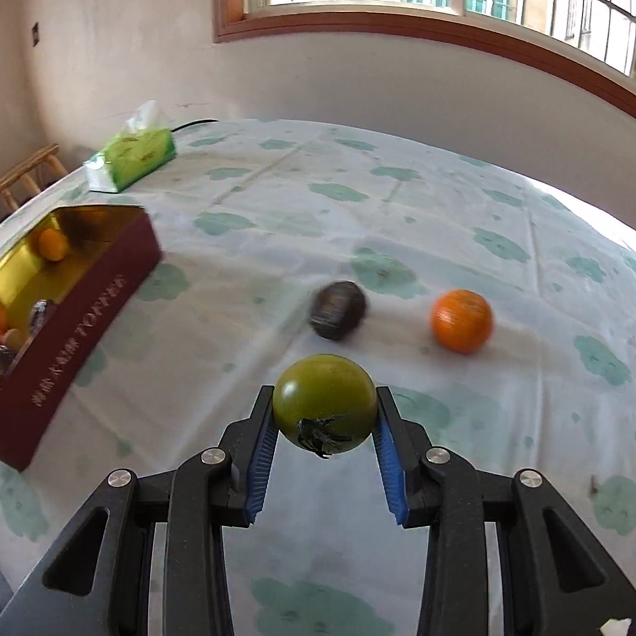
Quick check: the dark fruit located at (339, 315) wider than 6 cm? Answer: no
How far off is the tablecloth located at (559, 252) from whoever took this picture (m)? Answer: 0.283 m
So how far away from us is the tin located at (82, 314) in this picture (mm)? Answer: 177 mm
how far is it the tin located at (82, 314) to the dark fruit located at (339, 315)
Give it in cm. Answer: 17.8 cm
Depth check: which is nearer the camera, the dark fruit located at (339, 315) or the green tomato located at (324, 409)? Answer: the green tomato
